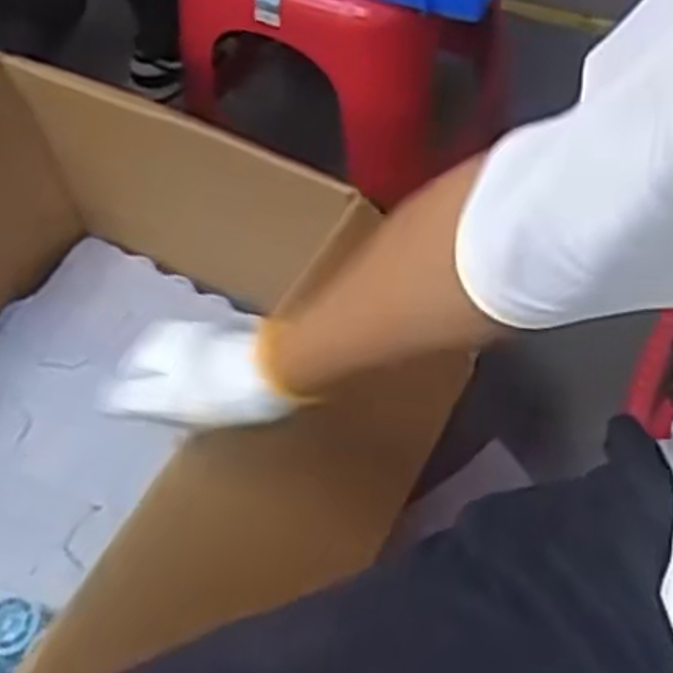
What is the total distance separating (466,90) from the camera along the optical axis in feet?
5.197

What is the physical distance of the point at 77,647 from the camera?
0.783 meters

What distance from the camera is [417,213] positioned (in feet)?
1.812

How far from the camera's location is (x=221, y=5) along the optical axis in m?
1.193

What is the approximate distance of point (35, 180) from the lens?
1.217 meters

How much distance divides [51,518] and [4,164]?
1.317 ft

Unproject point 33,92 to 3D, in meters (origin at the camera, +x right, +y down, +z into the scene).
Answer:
(-0.322, -0.260, 1.080)

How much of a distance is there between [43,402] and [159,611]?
516mm

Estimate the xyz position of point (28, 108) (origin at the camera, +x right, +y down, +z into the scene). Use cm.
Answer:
(-34.1, -25.4, 112.8)

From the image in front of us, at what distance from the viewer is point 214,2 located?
47.52 inches

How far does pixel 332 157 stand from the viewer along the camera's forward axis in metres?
1.661

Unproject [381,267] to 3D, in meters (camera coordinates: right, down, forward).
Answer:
(0.024, -0.039, 0.565)

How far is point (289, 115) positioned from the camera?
1.628 m

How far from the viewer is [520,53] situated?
1.549 meters

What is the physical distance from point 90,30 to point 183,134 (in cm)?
66.7
